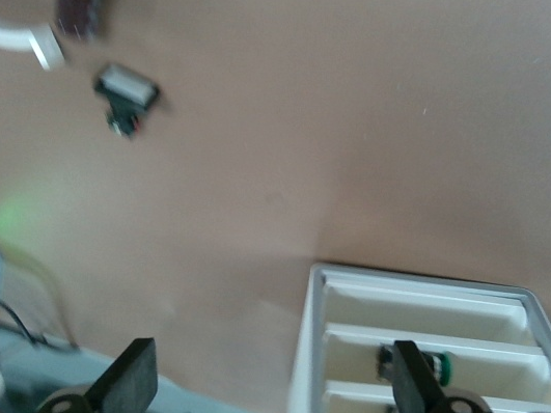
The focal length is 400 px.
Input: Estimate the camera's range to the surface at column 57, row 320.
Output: 67.9 centimetres
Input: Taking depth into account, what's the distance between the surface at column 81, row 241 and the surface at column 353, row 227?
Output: 35.8 centimetres
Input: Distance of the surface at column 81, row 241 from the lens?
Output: 54.7 centimetres
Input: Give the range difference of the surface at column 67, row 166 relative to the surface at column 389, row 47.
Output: 13.2 centimetres
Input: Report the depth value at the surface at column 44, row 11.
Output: 35.9 centimetres
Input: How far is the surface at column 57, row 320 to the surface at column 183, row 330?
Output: 21.3 centimetres
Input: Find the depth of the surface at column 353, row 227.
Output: 46.6 centimetres
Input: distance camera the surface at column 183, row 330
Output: 65.1 centimetres
